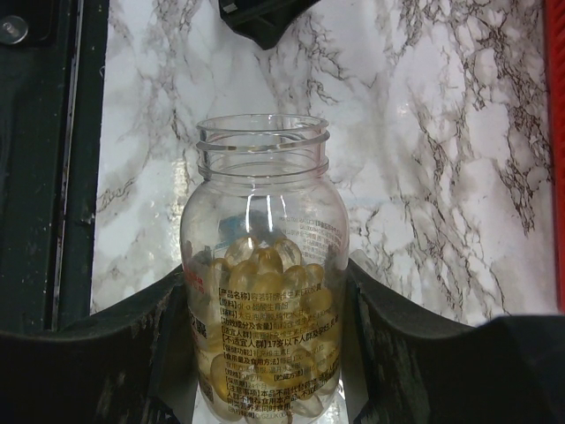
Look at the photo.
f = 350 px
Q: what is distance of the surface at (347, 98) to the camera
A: It's about 12.7 in away.
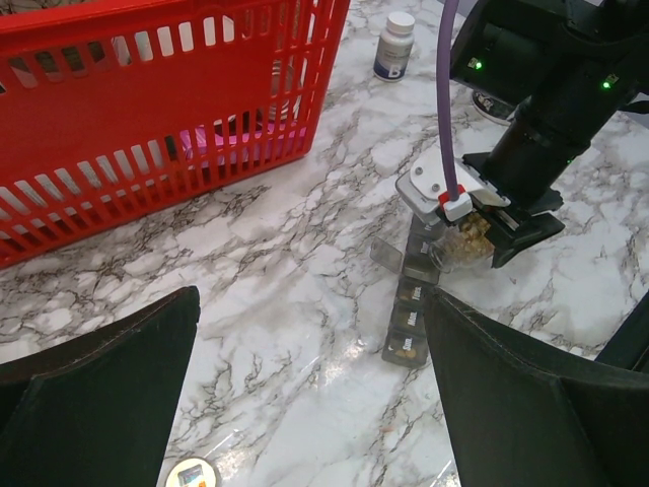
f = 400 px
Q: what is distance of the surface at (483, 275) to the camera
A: It's about 17.4 in away.
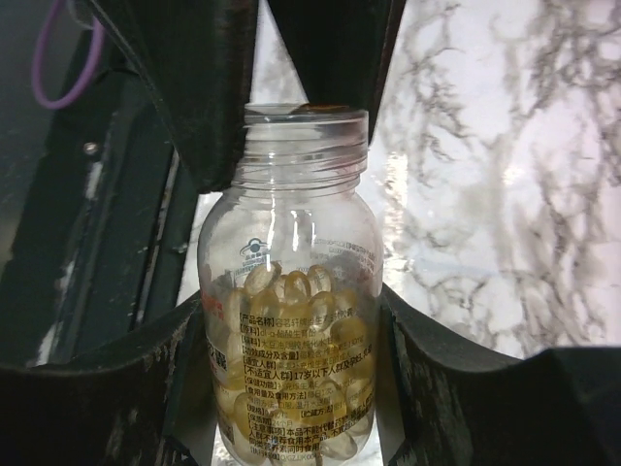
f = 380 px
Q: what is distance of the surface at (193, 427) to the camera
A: It's about 3.9 in away.
